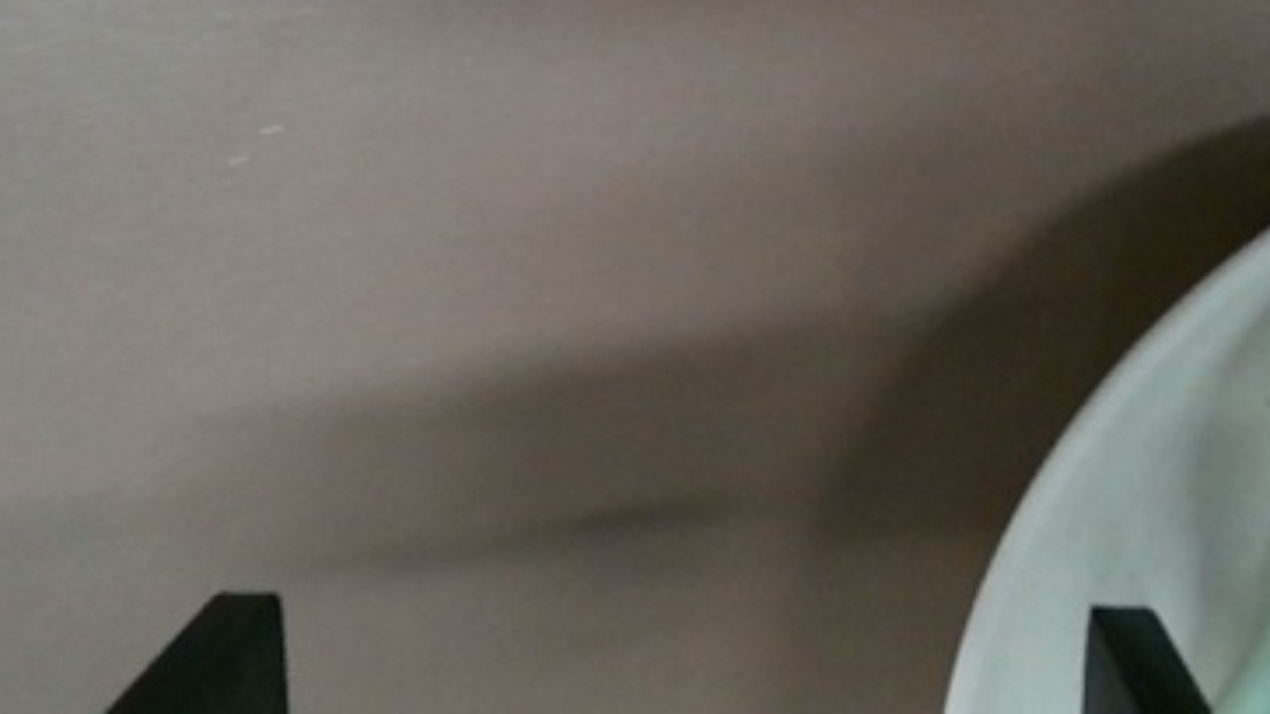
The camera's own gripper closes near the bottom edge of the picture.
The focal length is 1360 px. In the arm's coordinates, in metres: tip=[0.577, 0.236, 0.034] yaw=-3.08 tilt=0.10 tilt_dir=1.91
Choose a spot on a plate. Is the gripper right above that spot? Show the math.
Plate: pixel (1177, 495)
Going straight down, the gripper lands at: (697, 533)
Gap right in the image: about 0.072 m
Gap up in the image: about 0.005 m
Image right, in the arm's axes = (cos(yaw), sin(yaw)) = (cos(-3.08), sin(-3.08)) = (-0.998, -0.062)
Image up, in the arm's axes = (-sin(yaw), cos(yaw)) = (0.062, -0.998)
Move = gap right * image right + gap up * image up = 0.072 * (-0.998, -0.062) + 0.005 * (0.062, -0.998) = (-0.072, -0.009) m
Target = tip + move = (0.577, 0.236) + (-0.072, -0.009) = (0.505, 0.227) m
Distance to move = sqrt((-0.072)^2 + (-0.009)^2) = 0.073 m
Lined up (within 0.02 m)? 0.073 >= 0.02, so no
